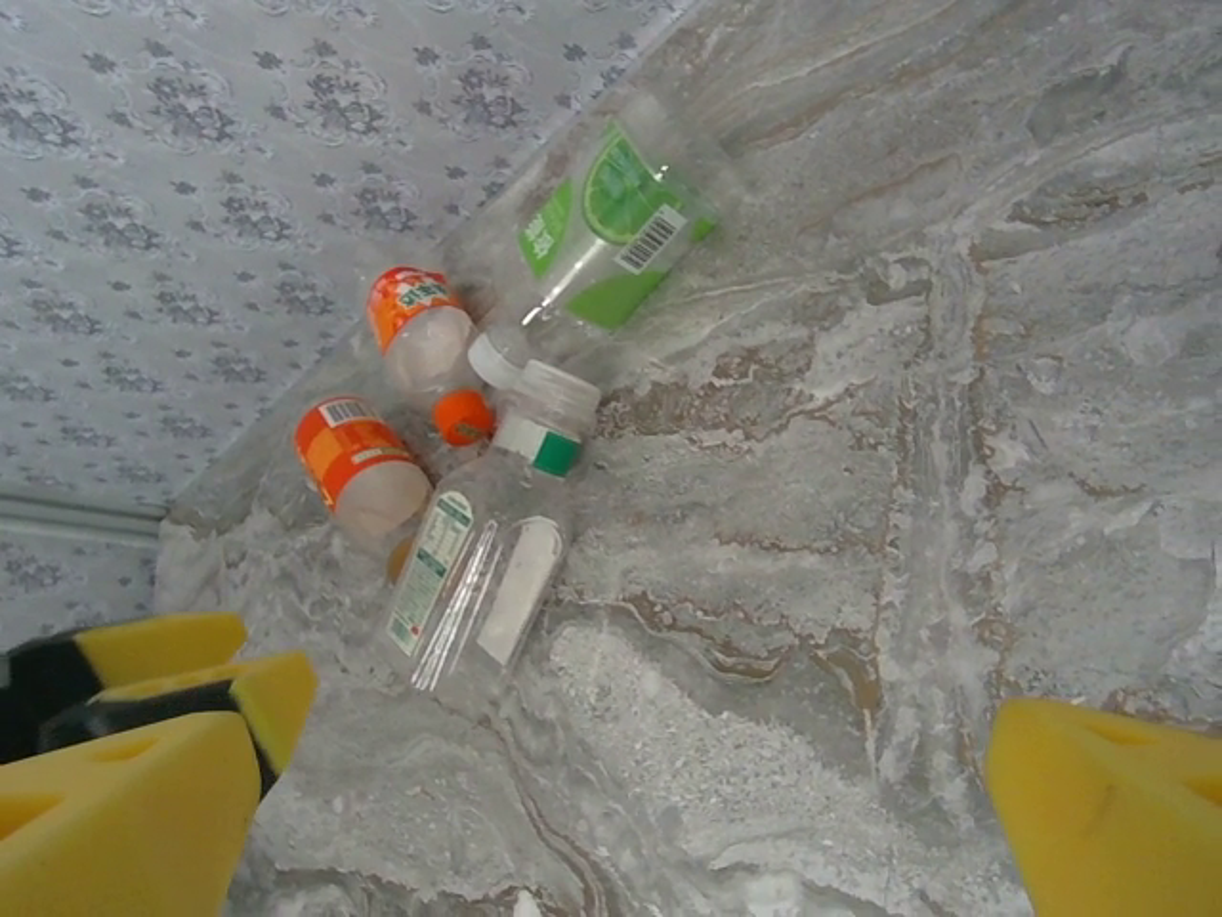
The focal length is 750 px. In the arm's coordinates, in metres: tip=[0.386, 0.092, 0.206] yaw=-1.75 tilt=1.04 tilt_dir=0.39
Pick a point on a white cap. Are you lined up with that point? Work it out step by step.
White cap: at (545, 383)
Going straight down, the gripper lands at: (1044, 736)
Offset right in the image ≈ -0.167 m
Offset up in the image ≈ 0.159 m
Image right, in the arm's axes = (cos(yaw), sin(yaw)) = (cos(-1.75), sin(-1.75)) = (-0.178, -0.984)
Image up, in the arm's axes = (-sin(yaw), cos(yaw)) = (0.984, -0.178)
Move = offset right × image right + offset up × image up = -0.167 × (-0.178, -0.984) + 0.159 × (0.984, -0.178) = (0.186, 0.136) m
Goal = tip + move = (0.386, 0.092) + (0.186, 0.136) = (0.572, 0.228) m
Distance to move = √(0.186² + 0.136²) = 0.230 m
Lined up (within 0.02 m)? 0.230 ≥ 0.02, so no
